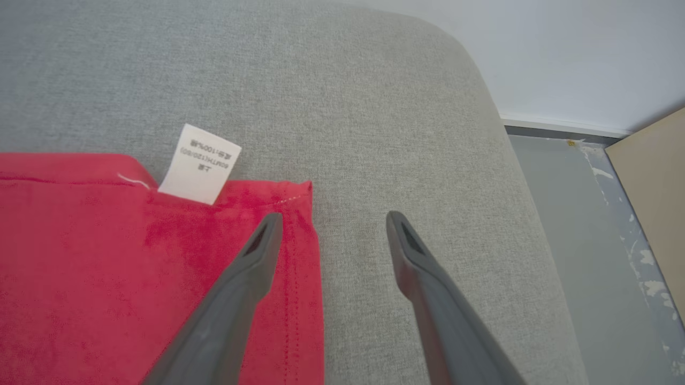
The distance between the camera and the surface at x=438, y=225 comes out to 17.2 centimeters.
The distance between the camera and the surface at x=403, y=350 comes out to 13.9 centimeters.
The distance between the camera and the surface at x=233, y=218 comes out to 13.2 centimeters.
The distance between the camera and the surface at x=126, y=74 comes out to 16.0 centimeters.
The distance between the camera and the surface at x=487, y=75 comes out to 49.7 centimeters.
